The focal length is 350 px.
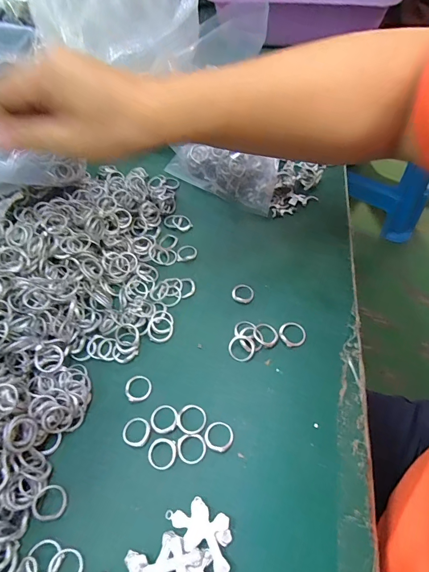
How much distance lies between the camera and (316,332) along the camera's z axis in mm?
312

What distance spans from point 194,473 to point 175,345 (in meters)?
0.102

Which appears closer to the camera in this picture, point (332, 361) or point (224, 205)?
point (332, 361)

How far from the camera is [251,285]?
1.128 ft

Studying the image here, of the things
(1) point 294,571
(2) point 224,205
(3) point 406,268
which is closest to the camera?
(1) point 294,571

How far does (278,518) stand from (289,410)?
0.238 feet

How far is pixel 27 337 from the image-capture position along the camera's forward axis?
0.303 meters

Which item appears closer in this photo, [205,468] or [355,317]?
[205,468]

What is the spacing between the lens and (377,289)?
1.125 metres

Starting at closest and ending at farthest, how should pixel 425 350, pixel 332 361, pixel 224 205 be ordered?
pixel 332 361 < pixel 224 205 < pixel 425 350

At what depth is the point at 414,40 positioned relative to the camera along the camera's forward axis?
0.231m

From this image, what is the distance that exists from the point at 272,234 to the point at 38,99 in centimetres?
24.7

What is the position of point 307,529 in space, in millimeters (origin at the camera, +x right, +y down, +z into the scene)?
(61, 161, 234)

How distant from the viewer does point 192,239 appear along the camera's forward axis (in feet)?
1.246

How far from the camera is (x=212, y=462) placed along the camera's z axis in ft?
0.843

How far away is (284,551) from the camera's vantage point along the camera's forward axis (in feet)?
0.748

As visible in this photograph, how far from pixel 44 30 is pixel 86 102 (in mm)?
212

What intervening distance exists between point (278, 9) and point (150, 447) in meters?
0.627

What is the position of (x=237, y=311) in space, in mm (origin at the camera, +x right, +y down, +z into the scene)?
(21, 23, 327)

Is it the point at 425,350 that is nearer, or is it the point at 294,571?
the point at 294,571

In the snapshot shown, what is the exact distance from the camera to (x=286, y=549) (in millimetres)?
228

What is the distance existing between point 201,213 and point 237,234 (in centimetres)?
5.0

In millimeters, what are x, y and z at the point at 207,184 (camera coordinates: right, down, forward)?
(-9, -120, 417)
